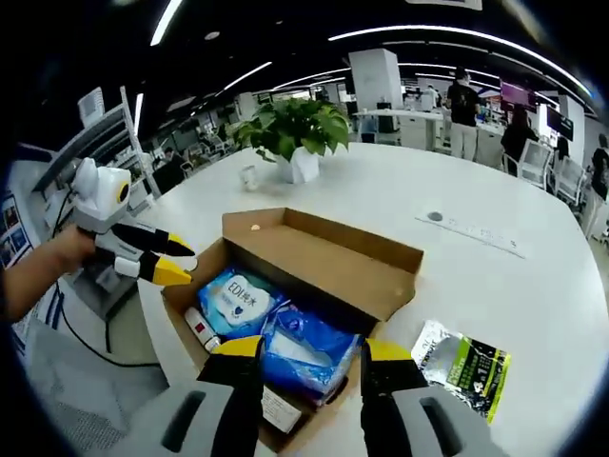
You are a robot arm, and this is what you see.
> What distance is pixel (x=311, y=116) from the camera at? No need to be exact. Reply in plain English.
The distance from the camera to pixel (x=311, y=116) is 50 centimetres.
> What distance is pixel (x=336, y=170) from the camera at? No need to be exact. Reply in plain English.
The distance from the camera to pixel (x=336, y=170) is 71 centimetres.
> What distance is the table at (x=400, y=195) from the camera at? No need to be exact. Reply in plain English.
The distance from the camera to the table at (x=400, y=195) is 49 centimetres.
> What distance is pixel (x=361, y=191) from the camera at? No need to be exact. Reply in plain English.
The distance from the camera to pixel (x=361, y=191) is 54 centimetres.
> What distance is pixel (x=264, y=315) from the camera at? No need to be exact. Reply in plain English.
The distance from the camera to pixel (x=264, y=315) is 25 centimetres.
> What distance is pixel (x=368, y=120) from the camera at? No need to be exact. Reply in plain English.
The distance from the camera to pixel (x=368, y=120) is 341 centimetres.
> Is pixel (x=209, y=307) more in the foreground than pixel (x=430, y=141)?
yes
